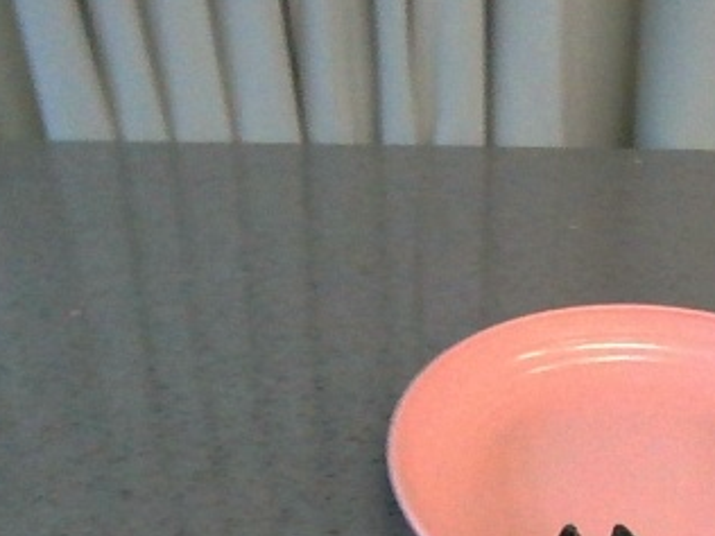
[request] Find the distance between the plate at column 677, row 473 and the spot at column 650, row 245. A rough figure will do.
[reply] ~9 inches.
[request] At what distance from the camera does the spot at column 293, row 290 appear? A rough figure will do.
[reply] ~19 inches.
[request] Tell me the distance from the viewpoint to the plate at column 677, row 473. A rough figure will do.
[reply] ~13 inches.
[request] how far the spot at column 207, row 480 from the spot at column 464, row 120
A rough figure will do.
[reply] ~16 inches.
